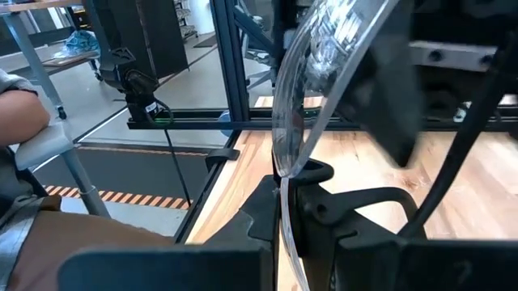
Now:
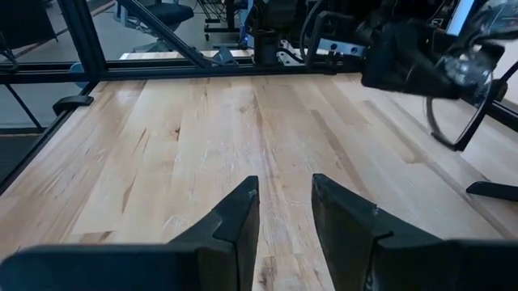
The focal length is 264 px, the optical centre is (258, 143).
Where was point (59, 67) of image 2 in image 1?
[208, 115]
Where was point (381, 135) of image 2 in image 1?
out of view
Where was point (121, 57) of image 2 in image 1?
[257, 102]
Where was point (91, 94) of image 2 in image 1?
[236, 147]
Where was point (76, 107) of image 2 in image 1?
[225, 161]
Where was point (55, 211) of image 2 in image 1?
out of view
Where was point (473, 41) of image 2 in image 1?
moved
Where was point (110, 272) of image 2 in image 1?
on the gripper
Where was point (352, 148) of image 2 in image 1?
out of view
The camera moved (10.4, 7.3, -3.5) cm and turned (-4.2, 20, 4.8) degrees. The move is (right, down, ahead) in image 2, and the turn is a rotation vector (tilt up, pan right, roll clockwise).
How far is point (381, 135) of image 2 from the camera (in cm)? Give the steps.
Match in image 1: out of view, so can't triangulate
Depth by eye ≈ 40.8 cm
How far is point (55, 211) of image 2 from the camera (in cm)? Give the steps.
Match in image 1: out of view, so can't triangulate
Depth by eye ≈ 27.6 cm
